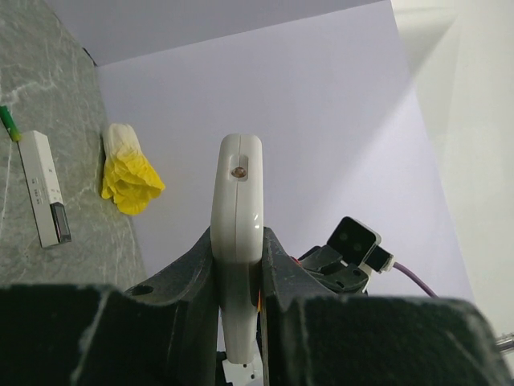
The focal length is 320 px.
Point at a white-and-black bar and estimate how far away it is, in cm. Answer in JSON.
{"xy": [45, 190], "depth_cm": 39.6}
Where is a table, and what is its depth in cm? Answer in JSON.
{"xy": [32, 64], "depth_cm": 49.9}
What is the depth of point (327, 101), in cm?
89.6
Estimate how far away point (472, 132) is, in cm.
100.0
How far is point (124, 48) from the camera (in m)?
0.832
